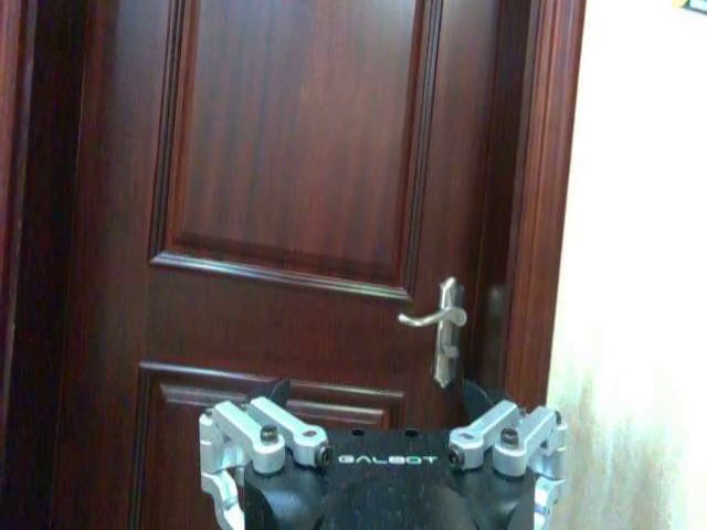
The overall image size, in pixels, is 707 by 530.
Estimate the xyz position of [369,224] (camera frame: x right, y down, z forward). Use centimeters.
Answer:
(1.7, -6.1, 63.4)

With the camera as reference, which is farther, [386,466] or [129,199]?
[129,199]

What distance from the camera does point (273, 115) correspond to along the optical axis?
0.61 m

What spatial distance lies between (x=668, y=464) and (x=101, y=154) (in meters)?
1.00

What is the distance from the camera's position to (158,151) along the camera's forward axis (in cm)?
58.5

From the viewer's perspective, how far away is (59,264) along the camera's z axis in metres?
0.55

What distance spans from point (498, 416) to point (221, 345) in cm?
55.0

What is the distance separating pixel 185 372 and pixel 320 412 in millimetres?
235

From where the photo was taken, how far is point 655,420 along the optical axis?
604mm

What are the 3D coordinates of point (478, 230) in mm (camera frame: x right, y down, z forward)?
(214, -55, 652)

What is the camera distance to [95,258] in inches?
22.76

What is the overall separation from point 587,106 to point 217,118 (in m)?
0.60

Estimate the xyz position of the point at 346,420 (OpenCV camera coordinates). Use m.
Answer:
(-0.024, 0.196, 0.638)

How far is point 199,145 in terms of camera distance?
0.59 m

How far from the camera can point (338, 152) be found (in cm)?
62.2

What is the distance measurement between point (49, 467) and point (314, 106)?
0.60 metres

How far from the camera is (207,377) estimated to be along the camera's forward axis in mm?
613

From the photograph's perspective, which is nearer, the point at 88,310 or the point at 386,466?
the point at 386,466

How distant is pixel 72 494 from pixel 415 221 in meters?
0.66

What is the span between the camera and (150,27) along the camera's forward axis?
22.96 inches

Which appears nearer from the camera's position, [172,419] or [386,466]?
[386,466]
